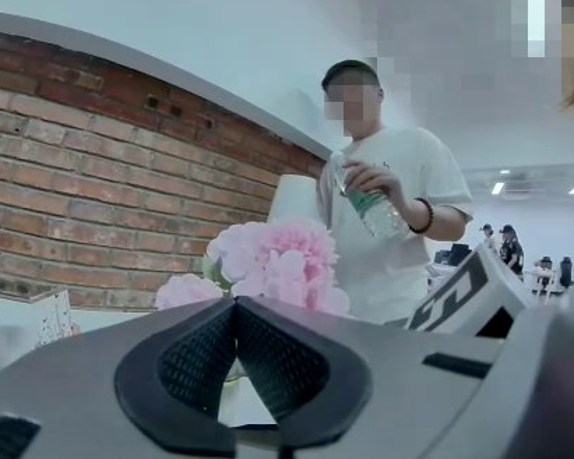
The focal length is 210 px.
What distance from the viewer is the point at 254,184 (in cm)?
75.0

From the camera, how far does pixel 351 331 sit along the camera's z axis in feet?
0.28

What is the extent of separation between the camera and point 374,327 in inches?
3.45

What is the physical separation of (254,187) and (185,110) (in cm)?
36.0

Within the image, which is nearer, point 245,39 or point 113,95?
point 113,95

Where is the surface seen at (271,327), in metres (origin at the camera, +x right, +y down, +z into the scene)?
(-0.005, 0.042, 0.087)

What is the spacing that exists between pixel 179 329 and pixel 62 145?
1.921 ft

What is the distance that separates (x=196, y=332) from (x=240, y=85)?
63.2 centimetres

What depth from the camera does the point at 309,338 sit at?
3.05 inches

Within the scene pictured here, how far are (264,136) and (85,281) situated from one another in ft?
2.51

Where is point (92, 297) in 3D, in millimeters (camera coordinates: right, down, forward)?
(-493, 203, 401)

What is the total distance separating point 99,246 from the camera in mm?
405

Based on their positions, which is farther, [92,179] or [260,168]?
[260,168]

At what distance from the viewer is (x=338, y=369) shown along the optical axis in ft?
0.20

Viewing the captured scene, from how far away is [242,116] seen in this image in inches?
24.57

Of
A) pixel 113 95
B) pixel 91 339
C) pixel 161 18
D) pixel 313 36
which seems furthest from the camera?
pixel 313 36

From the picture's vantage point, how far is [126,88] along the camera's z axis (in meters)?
0.38

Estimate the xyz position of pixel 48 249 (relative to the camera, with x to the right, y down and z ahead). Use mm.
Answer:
(-559, 71, 307)

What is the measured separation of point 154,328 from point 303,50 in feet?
3.31

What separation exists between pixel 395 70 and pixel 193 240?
7.968ft

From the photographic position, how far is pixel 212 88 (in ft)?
1.53

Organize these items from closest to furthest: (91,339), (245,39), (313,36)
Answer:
(91,339) < (245,39) < (313,36)
